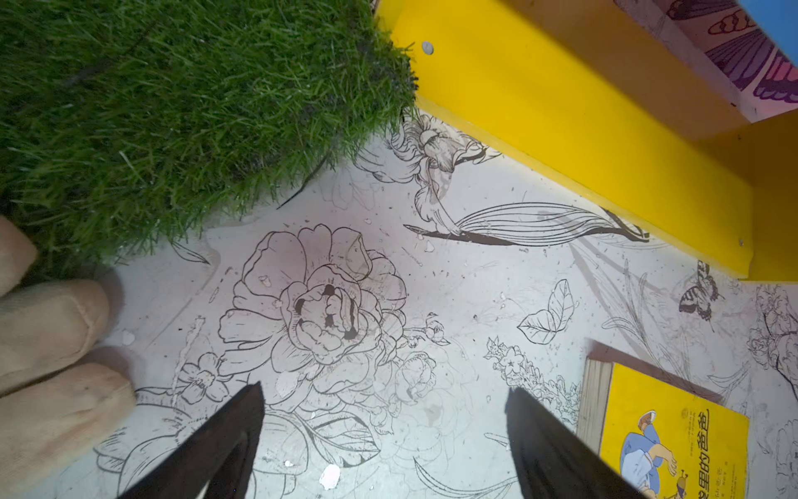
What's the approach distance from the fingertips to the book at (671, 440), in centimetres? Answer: roughly 8.0 cm
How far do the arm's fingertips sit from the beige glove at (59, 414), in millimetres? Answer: roughly 138 mm
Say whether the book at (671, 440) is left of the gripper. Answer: no
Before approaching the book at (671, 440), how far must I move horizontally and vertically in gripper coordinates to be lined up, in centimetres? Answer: 25.2 cm to the right, 16.3 cm down
